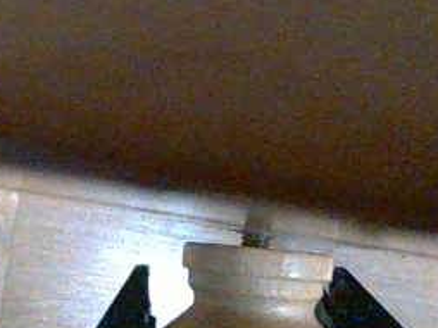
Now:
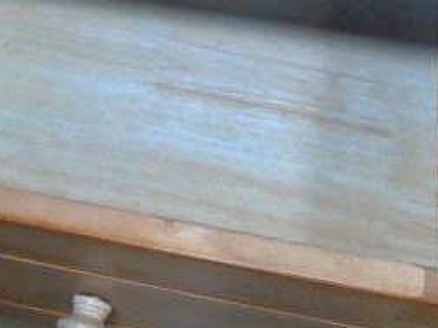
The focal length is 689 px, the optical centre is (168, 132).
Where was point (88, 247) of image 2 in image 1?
out of view
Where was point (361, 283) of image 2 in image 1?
out of view
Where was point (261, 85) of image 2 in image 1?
out of view
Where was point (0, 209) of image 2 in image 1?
out of view
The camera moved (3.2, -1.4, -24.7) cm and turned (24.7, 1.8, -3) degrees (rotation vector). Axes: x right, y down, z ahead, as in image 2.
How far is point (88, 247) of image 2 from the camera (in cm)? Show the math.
In image 1: out of view, so can't triangulate
Depth ≈ 26.5 cm
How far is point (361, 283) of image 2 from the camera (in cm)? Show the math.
In image 1: out of view, so can't triangulate
Depth ≈ 23.9 cm
